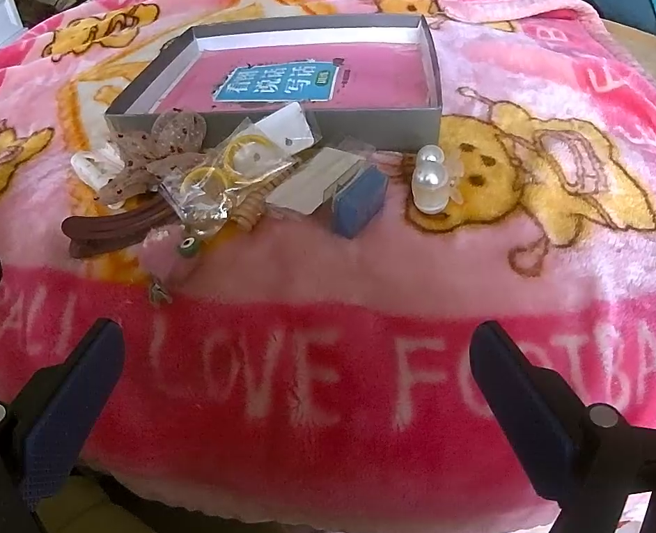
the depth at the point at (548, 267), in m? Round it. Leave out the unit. 0.24
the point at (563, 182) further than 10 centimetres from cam Yes.
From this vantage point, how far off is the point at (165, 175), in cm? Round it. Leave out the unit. 29
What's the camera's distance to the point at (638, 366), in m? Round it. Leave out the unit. 0.20
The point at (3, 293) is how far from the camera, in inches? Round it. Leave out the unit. 10
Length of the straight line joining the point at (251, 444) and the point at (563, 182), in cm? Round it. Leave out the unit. 27
